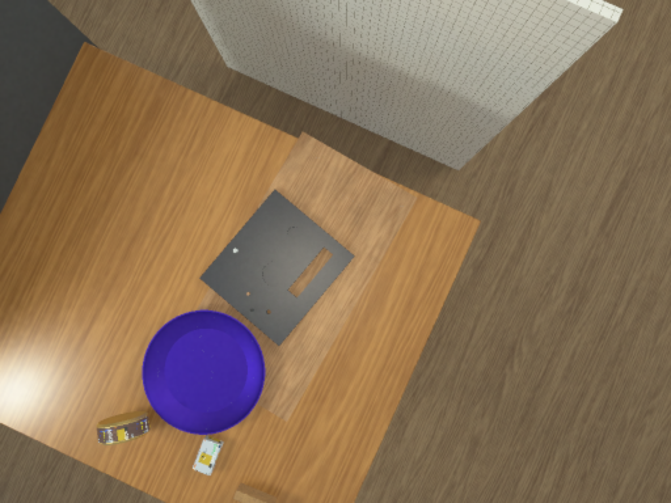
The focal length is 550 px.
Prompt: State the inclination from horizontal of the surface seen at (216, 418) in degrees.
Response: 25

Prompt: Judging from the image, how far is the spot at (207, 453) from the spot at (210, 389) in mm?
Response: 110

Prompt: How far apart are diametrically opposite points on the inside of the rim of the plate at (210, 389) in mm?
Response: 214

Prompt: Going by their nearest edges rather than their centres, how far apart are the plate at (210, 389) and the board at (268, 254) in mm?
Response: 17

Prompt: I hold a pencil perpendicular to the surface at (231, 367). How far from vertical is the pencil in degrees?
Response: 0

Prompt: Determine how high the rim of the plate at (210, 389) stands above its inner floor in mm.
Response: 18

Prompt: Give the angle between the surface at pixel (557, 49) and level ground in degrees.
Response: 90

